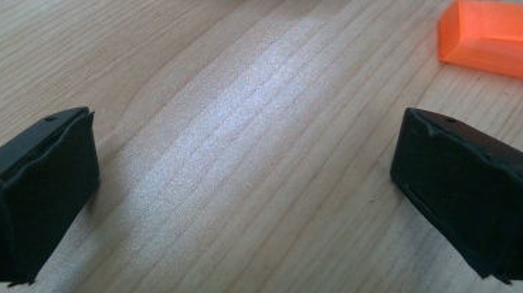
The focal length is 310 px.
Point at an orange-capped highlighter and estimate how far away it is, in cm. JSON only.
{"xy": [481, 24], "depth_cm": 10.4}
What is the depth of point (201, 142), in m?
0.101
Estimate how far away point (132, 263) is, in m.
0.087
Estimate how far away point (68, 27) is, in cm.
11.9
